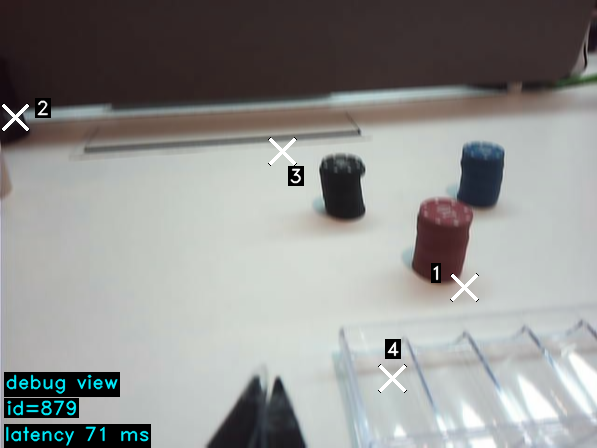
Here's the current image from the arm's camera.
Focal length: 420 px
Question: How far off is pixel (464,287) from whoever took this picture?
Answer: 33 cm

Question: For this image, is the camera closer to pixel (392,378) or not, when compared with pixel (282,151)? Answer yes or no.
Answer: yes

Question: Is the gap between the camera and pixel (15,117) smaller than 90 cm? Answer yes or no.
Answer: yes

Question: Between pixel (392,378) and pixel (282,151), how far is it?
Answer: 36 cm

